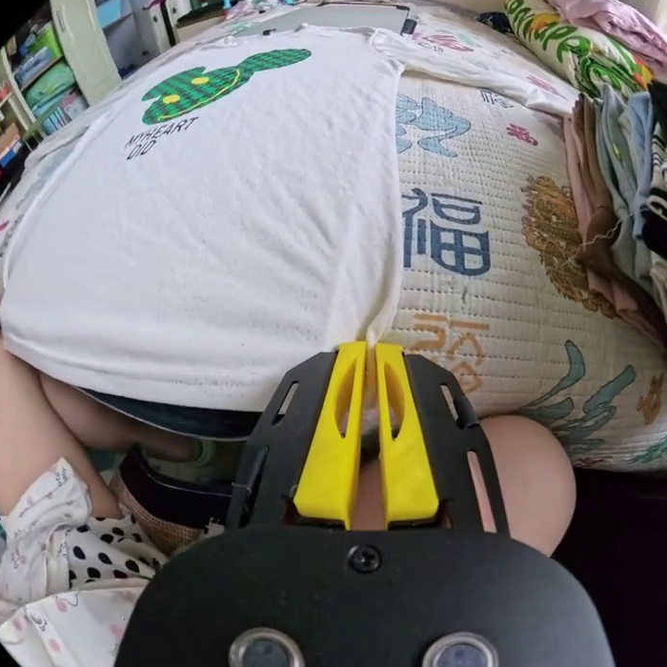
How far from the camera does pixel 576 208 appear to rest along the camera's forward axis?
23.8 cm

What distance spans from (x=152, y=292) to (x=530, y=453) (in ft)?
1.084

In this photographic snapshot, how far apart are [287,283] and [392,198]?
0.411ft

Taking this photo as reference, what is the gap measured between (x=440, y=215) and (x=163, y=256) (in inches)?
10.00

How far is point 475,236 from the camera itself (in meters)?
0.220

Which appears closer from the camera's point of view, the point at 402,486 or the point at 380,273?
the point at 402,486

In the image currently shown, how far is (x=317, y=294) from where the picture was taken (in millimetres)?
194

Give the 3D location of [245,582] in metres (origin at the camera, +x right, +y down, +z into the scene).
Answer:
(-0.019, 0.048, 0.038)

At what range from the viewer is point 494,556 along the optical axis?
36mm

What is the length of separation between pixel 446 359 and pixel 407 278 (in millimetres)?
73

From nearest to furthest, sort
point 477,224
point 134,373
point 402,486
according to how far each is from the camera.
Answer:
point 402,486
point 134,373
point 477,224

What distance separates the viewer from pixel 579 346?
18.8 centimetres

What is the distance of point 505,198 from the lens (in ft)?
0.782

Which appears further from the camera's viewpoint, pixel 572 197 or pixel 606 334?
pixel 572 197

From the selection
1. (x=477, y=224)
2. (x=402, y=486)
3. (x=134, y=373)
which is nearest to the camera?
(x=402, y=486)

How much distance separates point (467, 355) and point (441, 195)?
16.4 centimetres

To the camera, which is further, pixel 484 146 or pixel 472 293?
pixel 484 146

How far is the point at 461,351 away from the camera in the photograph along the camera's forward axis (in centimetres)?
20.0

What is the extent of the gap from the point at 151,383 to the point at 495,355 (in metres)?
0.274

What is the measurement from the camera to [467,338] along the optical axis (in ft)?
0.653

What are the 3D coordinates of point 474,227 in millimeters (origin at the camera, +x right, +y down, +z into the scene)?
(131, -104, 224)

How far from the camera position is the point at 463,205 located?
9.23 inches

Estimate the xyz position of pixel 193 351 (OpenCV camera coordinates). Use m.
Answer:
(-0.102, 0.011, 0.183)
